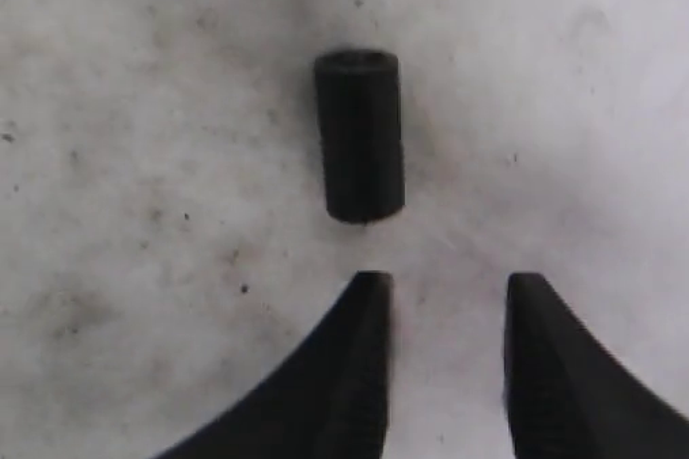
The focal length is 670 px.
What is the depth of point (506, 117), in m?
0.173
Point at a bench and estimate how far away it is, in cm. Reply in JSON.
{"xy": [654, 40], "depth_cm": 18.9}
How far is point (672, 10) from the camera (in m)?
0.189
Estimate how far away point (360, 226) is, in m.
0.162
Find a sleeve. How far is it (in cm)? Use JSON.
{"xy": [360, 137], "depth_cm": 14.0}
